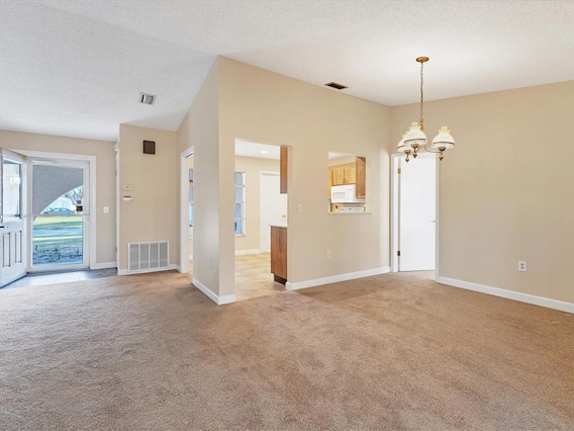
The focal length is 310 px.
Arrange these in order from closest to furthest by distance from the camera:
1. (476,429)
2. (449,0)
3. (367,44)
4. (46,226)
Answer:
(476,429) → (449,0) → (367,44) → (46,226)

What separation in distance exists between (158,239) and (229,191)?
111 inches

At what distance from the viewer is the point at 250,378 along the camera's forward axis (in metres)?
2.20

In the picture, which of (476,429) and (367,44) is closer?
(476,429)

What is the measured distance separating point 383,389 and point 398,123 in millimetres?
4528

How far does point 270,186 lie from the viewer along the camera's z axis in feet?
28.4

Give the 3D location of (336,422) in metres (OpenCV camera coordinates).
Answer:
(0.28, 1.17, 1.74)

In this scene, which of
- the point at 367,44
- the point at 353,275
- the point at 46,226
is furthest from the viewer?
the point at 46,226

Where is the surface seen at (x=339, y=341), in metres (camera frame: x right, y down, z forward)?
(0.47, 1.13, 2.77)

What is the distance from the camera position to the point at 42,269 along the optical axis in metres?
6.13

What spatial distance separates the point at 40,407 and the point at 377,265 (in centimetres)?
464

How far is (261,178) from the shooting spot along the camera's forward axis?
8487 millimetres

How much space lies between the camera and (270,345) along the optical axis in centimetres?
272

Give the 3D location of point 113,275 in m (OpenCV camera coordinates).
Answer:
(-3.05, 1.06, 5.63)

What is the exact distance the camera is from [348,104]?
4963mm

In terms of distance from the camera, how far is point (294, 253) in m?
4.50

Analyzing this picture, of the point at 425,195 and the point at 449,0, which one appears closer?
the point at 449,0

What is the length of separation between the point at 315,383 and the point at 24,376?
6.83 feet

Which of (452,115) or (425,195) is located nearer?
(452,115)

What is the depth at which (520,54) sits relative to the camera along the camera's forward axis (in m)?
3.17

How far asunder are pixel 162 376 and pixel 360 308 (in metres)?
2.25

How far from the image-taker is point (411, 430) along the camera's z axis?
1.66 m

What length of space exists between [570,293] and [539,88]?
8.45 feet
